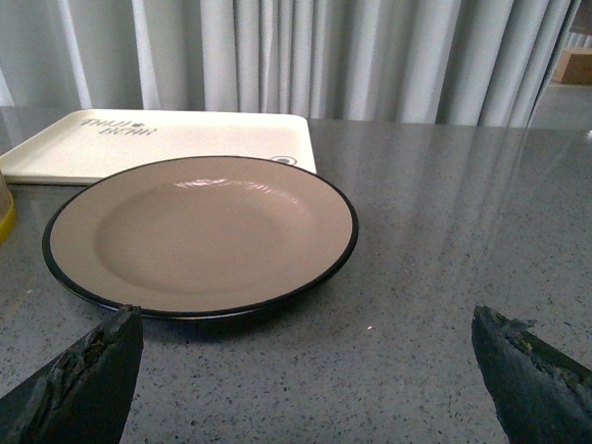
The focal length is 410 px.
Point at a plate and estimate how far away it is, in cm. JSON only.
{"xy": [194, 237], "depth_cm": 34.5}
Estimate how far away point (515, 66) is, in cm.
63.5
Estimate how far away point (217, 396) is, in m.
0.224
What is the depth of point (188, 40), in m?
0.684
